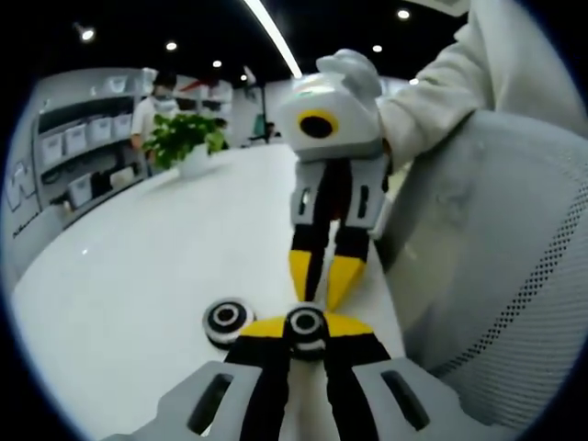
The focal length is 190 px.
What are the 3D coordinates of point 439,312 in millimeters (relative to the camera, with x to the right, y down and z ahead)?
(116, 73, 121)

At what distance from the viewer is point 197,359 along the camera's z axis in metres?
0.105

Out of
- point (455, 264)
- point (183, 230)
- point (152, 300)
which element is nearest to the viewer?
point (455, 264)

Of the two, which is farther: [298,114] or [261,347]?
[298,114]

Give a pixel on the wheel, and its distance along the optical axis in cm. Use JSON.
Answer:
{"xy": [306, 324], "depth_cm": 11.8}

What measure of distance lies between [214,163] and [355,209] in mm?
1030

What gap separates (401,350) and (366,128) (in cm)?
15.9

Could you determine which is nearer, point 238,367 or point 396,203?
point 238,367

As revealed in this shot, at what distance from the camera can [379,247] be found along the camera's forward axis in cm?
23.6

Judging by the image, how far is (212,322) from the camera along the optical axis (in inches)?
4.64

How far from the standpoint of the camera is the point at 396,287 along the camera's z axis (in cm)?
18.3

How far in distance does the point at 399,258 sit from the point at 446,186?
9.5 centimetres

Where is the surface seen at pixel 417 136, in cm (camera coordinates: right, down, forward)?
(13.1, -10.0, 17.5)

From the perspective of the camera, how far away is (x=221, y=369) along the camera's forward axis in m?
0.051

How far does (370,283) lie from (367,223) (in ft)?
0.234

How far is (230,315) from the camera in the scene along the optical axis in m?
0.126

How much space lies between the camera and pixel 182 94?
2.164 metres

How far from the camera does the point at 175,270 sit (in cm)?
19.7
